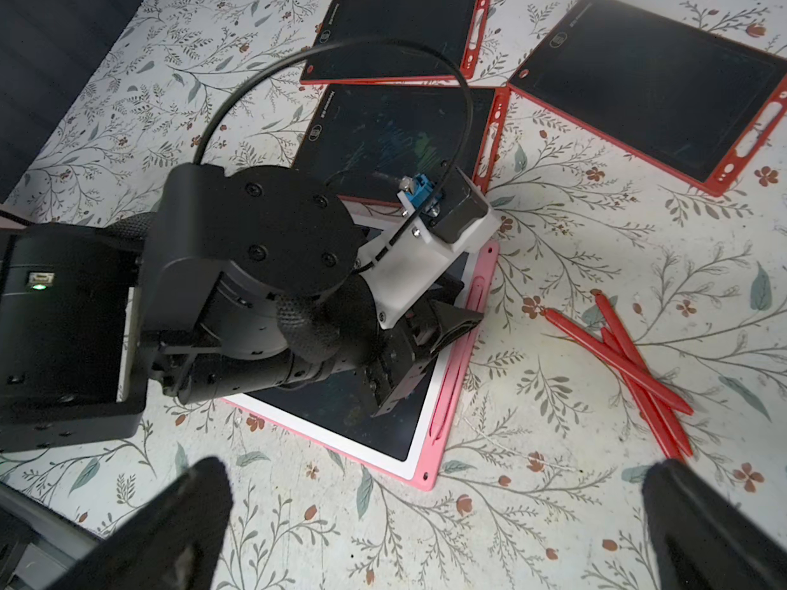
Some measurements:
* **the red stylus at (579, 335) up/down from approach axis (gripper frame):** 0.114 metres down.
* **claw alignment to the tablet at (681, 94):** 0.209 metres right / 0.026 metres up.
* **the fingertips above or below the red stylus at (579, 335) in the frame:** Below.
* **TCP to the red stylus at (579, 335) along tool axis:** 0.194 metres.
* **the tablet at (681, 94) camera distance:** 0.384 metres.
